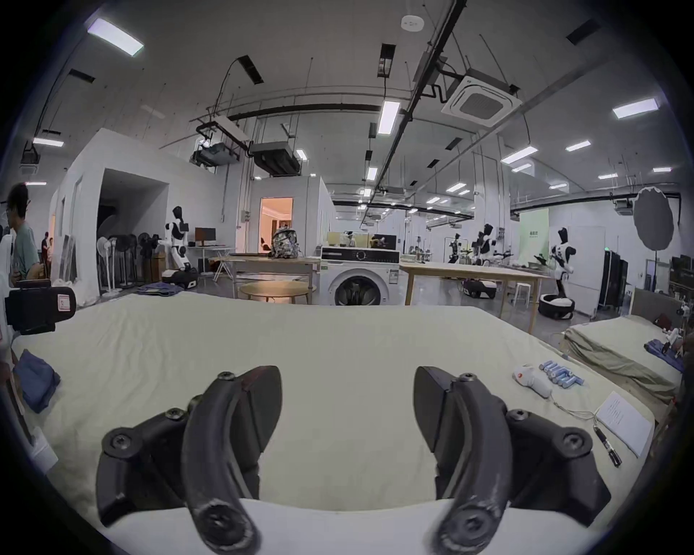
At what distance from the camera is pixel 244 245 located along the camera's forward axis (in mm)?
6051

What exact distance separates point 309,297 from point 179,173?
512.7cm

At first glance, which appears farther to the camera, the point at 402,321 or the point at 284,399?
the point at 402,321

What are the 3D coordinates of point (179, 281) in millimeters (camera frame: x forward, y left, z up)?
(2853, 2965, -71)

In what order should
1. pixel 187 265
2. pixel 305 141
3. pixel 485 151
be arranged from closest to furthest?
pixel 187 265
pixel 485 151
pixel 305 141

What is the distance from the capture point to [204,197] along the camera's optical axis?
15.503 ft

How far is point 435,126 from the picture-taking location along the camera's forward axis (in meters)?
5.277

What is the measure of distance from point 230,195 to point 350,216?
4.779 metres

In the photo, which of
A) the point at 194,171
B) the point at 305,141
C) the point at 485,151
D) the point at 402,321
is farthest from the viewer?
the point at 305,141

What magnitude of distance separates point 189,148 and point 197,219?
222.9 cm

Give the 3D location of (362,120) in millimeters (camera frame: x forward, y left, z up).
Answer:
(5577, -526, 5250)

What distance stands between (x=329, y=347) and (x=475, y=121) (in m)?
4.173

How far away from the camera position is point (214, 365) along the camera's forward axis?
41.6 centimetres

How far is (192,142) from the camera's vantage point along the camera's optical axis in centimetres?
399.7

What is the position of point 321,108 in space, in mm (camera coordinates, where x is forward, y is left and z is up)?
(3132, 493, 3314)

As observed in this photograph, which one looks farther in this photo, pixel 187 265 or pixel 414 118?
pixel 414 118

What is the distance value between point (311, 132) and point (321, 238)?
4.131 m

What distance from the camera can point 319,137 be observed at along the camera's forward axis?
6.723m

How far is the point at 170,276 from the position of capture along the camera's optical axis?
2785 millimetres

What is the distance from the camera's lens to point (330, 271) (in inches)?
59.11

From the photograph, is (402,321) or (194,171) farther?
(194,171)

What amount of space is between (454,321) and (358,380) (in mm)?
596

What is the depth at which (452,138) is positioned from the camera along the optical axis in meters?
5.813
